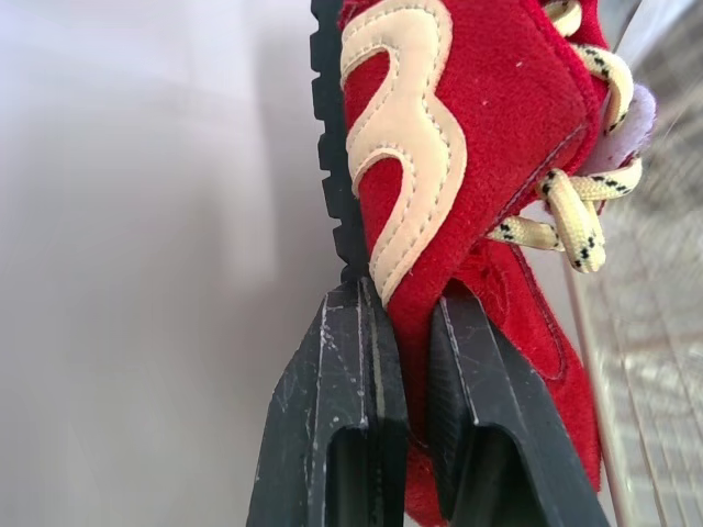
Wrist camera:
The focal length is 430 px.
the small red suede shoe at [483, 165] distance from lens = 2.9 inches.
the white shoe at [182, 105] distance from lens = Not found.
